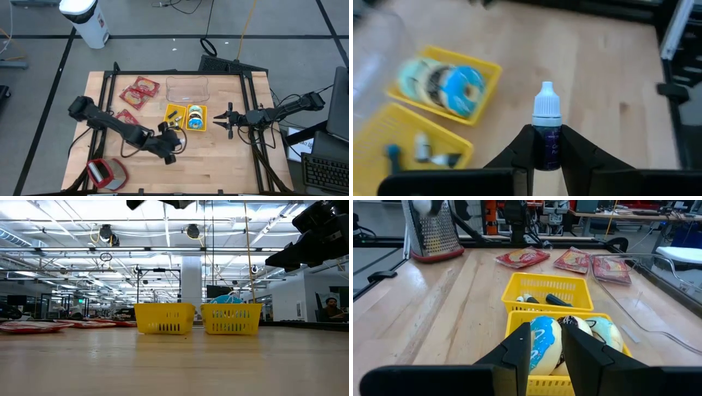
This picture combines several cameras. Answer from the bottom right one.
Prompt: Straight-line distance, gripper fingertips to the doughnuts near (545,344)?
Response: About 9.6 cm

